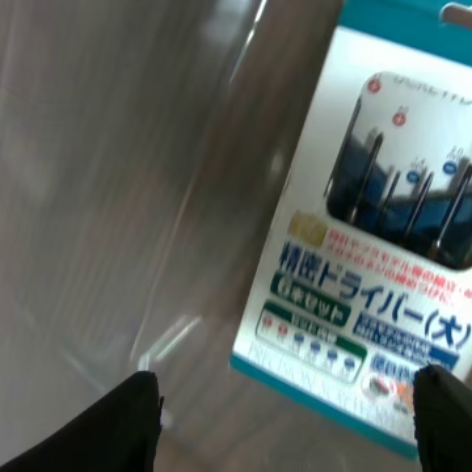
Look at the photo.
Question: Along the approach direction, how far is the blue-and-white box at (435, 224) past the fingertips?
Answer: 1.4 in.

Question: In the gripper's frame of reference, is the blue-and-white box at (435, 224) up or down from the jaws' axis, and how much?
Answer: Up by 1.0 in.

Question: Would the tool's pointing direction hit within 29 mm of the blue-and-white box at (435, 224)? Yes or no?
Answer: No.

